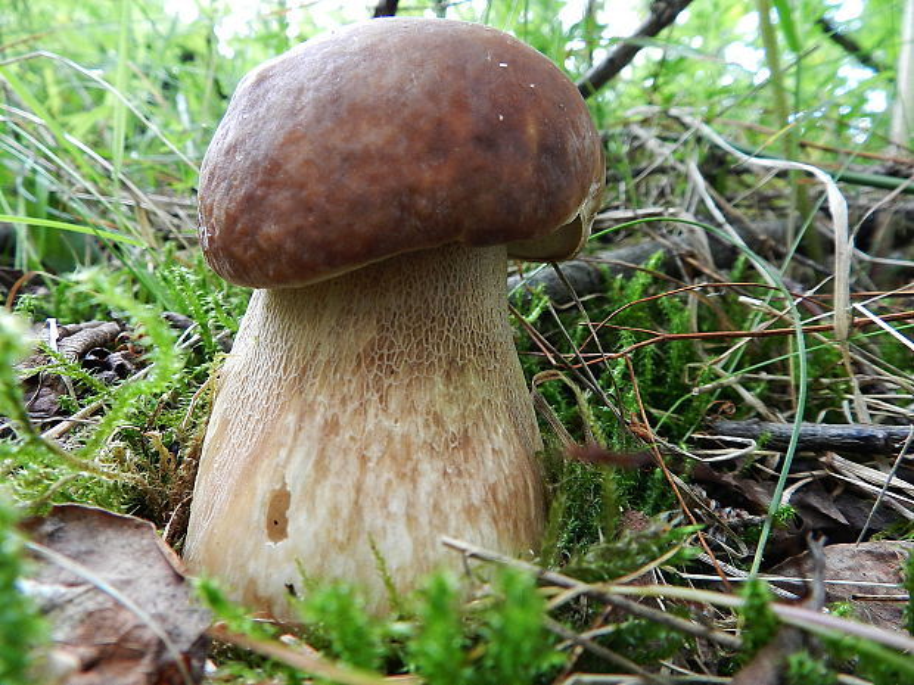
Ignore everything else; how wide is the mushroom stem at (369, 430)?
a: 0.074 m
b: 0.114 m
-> a
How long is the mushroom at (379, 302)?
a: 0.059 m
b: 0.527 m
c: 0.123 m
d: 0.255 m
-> c
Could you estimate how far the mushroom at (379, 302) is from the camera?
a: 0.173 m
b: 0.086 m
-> a
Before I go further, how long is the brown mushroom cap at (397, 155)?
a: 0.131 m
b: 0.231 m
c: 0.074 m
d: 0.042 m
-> c
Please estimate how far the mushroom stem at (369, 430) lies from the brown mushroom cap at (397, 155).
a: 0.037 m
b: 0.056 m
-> b
